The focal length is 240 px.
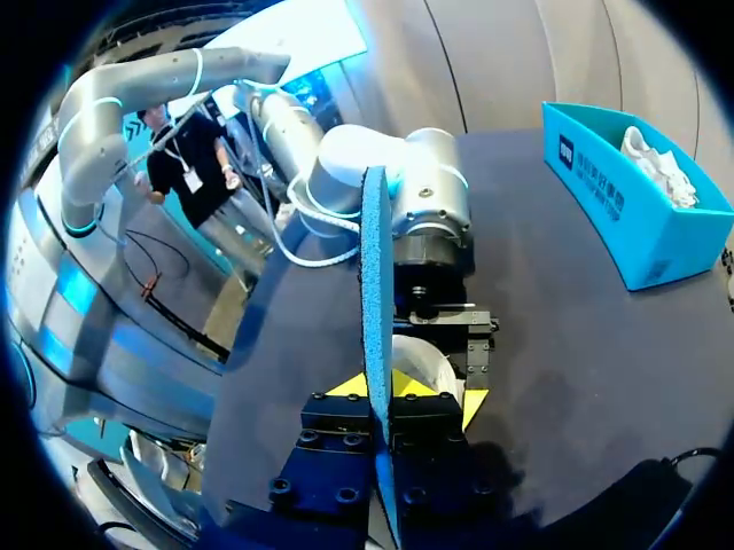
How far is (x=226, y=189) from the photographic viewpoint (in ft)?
3.594

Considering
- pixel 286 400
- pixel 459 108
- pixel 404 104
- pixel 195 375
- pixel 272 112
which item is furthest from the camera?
pixel 404 104

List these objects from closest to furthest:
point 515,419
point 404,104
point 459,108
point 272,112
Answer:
1. point 515,419
2. point 272,112
3. point 459,108
4. point 404,104

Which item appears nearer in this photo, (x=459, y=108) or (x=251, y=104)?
(x=251, y=104)

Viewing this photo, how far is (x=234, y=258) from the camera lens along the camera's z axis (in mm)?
1288

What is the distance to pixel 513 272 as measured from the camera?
284mm

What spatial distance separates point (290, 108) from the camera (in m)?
0.327

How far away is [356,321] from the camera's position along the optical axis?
1.062 feet

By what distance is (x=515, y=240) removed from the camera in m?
0.313

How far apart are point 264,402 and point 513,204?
504 mm

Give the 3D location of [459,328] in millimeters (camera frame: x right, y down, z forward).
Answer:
(69, 43, 211)

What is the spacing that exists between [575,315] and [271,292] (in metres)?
0.490

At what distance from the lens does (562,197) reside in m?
0.327

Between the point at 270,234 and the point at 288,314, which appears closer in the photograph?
the point at 288,314

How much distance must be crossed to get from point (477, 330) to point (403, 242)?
0.337 feet

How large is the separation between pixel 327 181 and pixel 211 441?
1.482ft

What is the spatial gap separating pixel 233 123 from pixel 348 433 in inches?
108.59

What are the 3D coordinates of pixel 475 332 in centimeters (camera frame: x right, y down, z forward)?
(8.3, 4.6, 20.4)

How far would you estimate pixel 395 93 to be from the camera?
1.342 m

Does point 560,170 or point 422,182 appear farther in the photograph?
point 560,170

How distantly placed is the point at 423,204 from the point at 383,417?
21.5 cm

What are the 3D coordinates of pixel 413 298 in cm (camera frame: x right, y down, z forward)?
(2.6, 1.4, 20.6)

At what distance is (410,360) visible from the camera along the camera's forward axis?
0.148m
